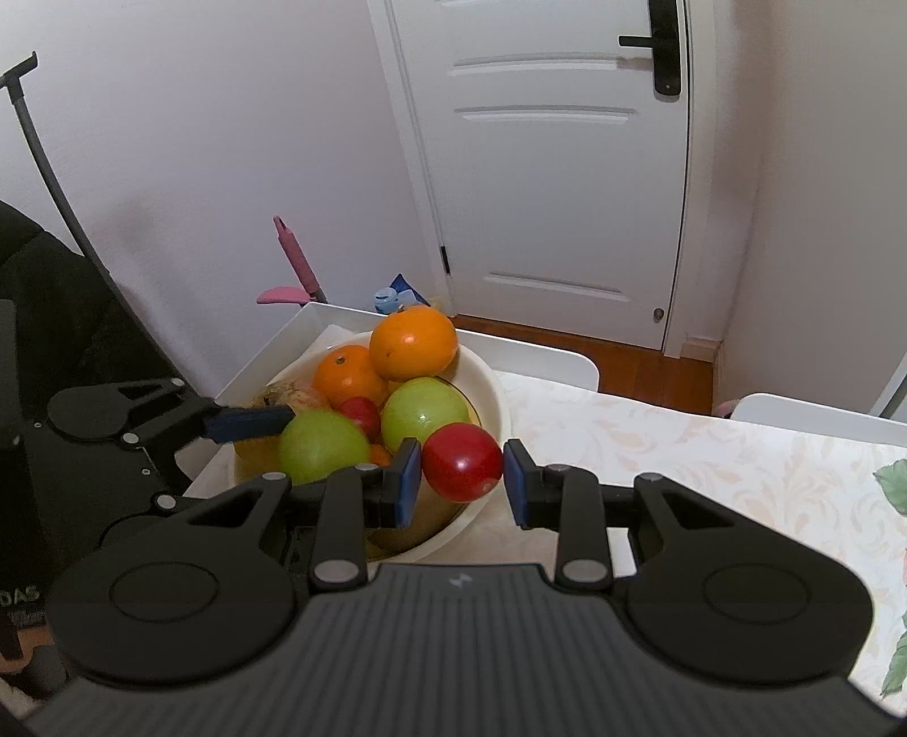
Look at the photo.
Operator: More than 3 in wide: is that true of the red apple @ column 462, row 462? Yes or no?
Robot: no
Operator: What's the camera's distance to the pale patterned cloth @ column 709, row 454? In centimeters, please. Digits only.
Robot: 24.3
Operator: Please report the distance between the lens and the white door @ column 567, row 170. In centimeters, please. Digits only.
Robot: 103.2
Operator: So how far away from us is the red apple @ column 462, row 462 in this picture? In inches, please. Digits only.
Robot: 5.3
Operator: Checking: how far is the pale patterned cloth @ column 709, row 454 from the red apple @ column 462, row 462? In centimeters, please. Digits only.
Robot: 20.3
